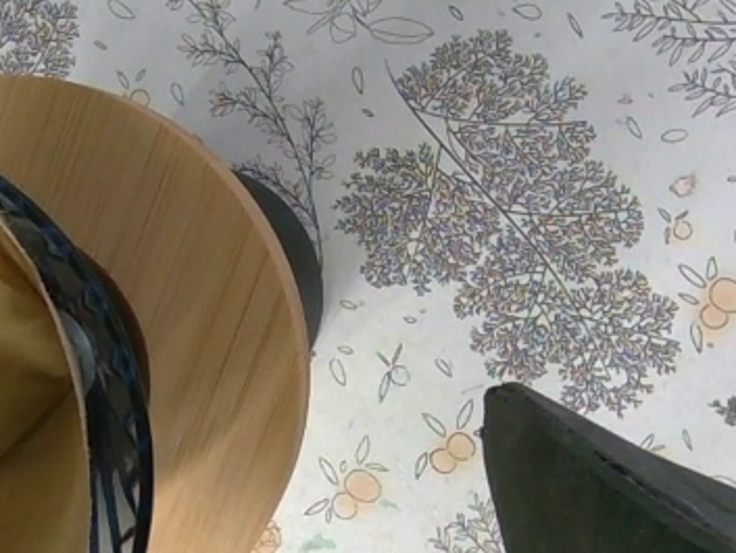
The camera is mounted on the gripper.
Query: Give me the depth of the spot at 257,3.
[A] 799 mm
[B] 1295 mm
[C] 493 mm
[D] 304 mm
Result: D
Query: I want to know how far the spot at 507,82 is from the spot at 172,140.
[A] 319 mm
[B] 161 mm
[C] 1253 mm
[D] 632 mm
Result: B
Query: Seen from the camera, which is farther off, the spot at 172,140 or the spot at 507,82?
[A] the spot at 172,140
[B] the spot at 507,82
Result: B
